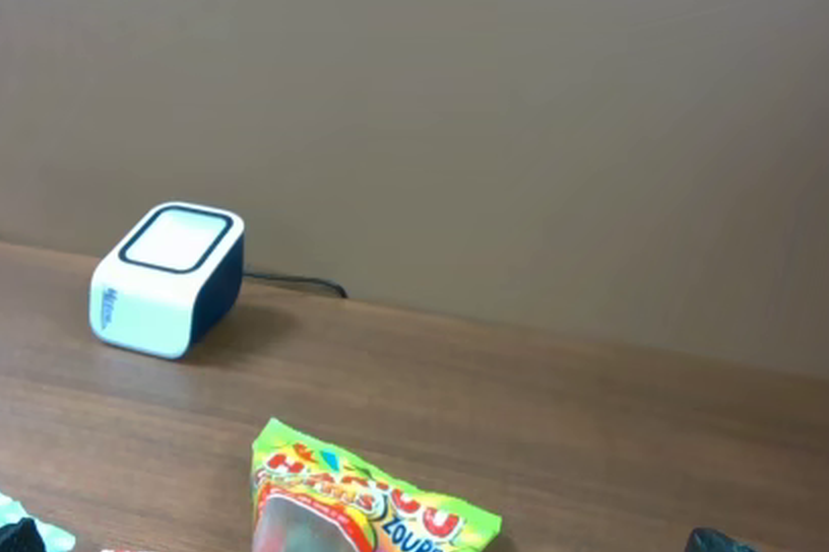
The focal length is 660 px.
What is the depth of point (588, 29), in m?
0.514
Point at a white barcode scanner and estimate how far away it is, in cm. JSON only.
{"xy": [167, 279], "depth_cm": 49.5}
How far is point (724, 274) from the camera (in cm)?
57.6
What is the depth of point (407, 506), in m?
0.336
